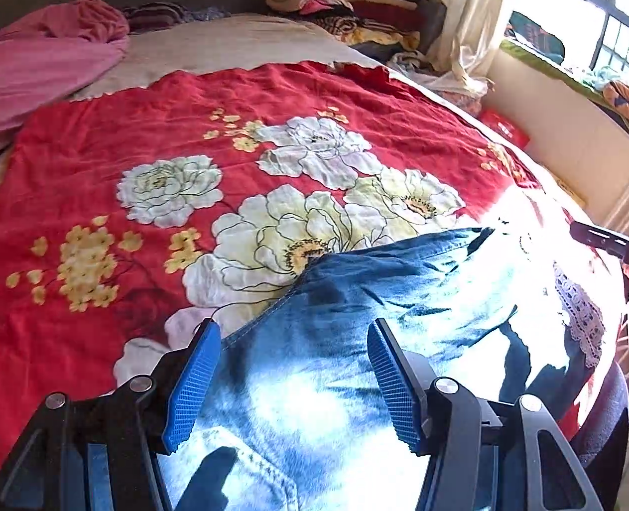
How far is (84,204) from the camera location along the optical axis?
235mm

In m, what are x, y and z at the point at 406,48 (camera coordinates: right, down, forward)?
(0.574, -1.226, 1.472)

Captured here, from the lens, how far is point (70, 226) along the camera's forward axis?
21.5cm

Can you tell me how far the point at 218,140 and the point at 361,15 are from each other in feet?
5.39

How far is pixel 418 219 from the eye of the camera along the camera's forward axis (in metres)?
0.30

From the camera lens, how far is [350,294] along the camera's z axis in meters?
0.21

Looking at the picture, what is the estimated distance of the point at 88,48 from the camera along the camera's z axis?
0.49 m

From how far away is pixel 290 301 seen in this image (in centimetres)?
19.5

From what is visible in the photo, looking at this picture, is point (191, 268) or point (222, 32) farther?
point (222, 32)

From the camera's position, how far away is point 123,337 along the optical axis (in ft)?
0.60

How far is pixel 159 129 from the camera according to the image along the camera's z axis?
14.27 inches

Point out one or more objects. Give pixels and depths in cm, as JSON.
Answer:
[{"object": "red floral blanket", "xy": [118, 147], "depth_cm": 33.2}]

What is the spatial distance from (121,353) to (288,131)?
315mm

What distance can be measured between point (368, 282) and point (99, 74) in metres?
0.87

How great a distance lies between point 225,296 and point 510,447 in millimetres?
198

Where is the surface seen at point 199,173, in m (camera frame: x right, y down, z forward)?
(-0.115, -0.084, 0.288)

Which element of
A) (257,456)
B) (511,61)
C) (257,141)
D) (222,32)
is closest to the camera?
(257,456)
